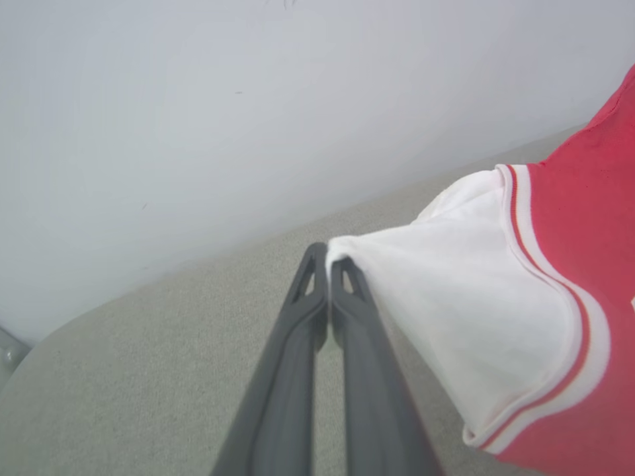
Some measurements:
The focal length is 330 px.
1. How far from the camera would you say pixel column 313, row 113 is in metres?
0.520 m
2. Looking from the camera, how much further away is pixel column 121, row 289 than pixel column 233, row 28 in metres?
0.192 m
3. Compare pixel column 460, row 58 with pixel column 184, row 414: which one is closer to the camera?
pixel column 184, row 414
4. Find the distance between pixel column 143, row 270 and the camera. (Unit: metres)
0.617 m
